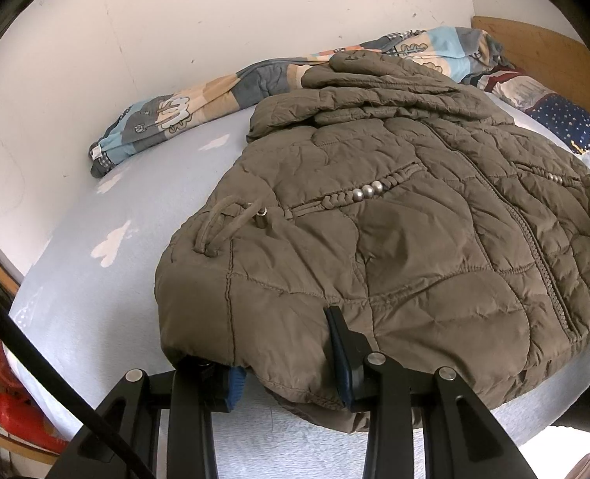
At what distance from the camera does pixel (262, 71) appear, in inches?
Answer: 25.0 inches
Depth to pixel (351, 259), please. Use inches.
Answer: 6.1 inches
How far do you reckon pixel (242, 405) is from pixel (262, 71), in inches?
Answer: 32.7 inches
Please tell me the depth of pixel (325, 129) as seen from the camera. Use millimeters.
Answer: 293 millimeters
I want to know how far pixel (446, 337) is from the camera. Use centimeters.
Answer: 9.8 centimeters
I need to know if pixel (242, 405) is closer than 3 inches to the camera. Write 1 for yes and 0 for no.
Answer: 0
